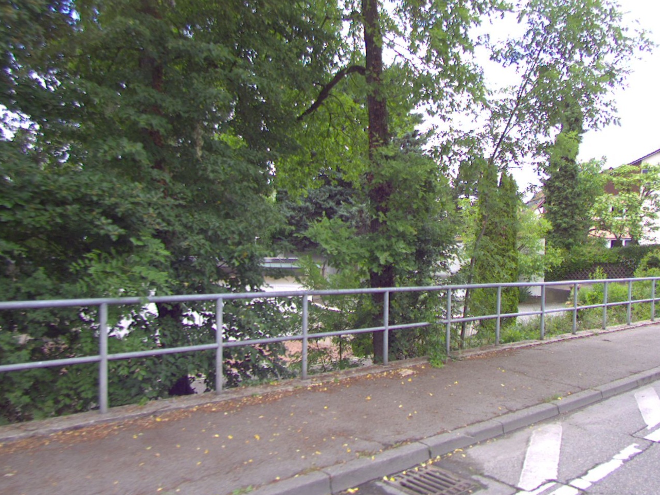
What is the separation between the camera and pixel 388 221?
709 cm

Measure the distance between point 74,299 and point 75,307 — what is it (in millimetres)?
262

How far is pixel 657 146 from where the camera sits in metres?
38.1

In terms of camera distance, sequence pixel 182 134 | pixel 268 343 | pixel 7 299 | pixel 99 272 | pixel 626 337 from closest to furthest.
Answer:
pixel 7 299 < pixel 99 272 < pixel 182 134 < pixel 626 337 < pixel 268 343

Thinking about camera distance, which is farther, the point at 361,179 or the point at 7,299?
the point at 361,179

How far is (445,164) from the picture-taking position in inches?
289

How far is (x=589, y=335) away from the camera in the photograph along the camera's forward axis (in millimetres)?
9299

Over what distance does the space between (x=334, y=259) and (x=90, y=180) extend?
3.04 meters

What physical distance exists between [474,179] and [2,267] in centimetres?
655

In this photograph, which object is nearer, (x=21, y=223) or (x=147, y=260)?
(x=21, y=223)

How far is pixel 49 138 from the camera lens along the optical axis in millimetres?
6691

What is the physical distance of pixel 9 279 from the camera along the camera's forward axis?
4473 millimetres

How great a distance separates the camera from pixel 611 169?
1351 inches

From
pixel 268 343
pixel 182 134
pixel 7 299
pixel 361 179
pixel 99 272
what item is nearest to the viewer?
pixel 7 299

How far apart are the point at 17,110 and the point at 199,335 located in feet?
9.12

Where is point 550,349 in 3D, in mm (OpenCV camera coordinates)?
(3407, 1524, 7909)

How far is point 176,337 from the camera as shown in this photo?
5527 mm

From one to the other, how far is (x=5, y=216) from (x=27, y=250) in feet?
2.64

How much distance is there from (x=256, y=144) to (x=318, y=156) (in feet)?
10.4

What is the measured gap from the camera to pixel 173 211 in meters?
5.76

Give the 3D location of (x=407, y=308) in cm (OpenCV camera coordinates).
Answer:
(126, 97, 833)

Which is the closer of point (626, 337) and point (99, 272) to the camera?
point (99, 272)

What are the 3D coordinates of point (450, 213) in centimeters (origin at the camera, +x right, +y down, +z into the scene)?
(181, -49, 771)
